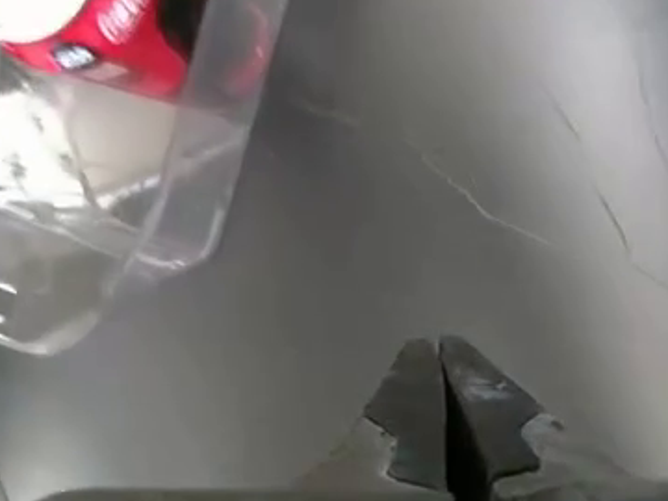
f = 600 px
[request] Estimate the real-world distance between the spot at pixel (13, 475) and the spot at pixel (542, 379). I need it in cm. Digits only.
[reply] 30.4
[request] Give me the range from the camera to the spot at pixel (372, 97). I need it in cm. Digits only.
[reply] 28.4
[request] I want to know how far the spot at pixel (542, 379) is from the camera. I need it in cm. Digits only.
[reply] 27.6
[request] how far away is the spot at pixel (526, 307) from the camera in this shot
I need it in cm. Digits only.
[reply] 27.5
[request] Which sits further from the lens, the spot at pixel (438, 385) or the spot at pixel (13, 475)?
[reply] spot at pixel (13, 475)
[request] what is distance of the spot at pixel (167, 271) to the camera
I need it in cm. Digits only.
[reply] 32.0
